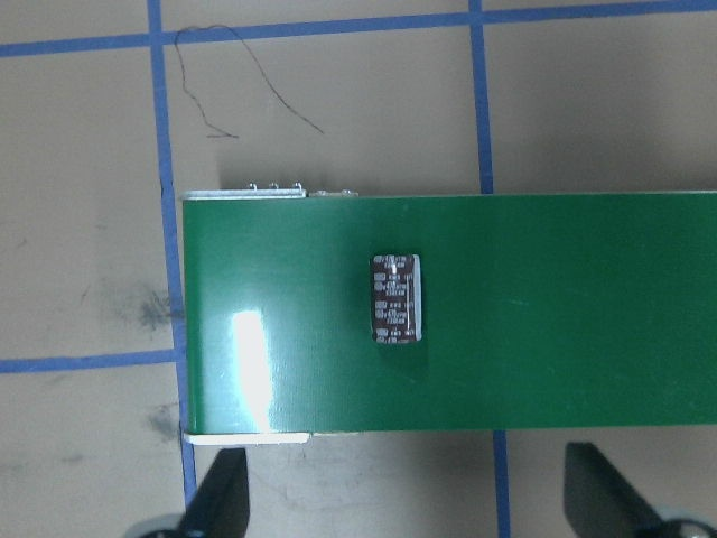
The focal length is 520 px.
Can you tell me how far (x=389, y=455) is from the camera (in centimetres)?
40.1

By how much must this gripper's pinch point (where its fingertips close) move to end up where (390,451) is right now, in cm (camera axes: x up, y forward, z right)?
(-8.3, 24.1, 0.9)

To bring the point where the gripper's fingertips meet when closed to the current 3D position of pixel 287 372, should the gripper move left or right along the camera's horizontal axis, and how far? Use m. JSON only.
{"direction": "left", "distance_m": 0.060}

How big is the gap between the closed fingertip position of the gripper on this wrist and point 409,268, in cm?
17.6

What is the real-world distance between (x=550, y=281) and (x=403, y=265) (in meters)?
0.095

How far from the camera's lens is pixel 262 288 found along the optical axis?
32.9 centimetres

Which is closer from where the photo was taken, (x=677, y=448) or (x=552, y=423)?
(x=552, y=423)

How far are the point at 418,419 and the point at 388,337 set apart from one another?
56 millimetres

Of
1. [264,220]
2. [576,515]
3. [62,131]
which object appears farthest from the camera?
[62,131]

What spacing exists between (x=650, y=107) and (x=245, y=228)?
0.317 m

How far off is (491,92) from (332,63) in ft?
0.404

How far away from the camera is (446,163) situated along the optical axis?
1.300 feet

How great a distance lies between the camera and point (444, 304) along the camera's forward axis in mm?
332

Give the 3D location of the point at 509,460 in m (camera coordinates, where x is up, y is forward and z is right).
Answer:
(-0.149, 0.402, 0.113)

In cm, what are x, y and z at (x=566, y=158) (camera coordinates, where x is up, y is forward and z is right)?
(8.4, 39.6, 15.5)

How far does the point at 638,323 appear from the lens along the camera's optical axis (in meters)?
0.333

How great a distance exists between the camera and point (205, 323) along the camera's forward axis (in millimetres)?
329

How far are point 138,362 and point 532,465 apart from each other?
1.034ft

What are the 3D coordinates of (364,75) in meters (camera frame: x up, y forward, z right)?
(0.147, 0.394, 0.001)

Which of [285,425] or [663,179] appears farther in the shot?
[663,179]

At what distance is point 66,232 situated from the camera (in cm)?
39.6

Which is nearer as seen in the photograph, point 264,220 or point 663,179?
point 264,220

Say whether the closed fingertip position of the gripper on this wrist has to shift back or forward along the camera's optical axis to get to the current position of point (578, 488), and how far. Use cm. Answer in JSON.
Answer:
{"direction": "back", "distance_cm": 2.5}

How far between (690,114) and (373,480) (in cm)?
37.3

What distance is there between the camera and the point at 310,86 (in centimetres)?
39.5

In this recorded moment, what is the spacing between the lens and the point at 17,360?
39.8 cm

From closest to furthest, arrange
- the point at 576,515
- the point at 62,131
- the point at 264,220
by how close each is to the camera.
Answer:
the point at 576,515 → the point at 264,220 → the point at 62,131
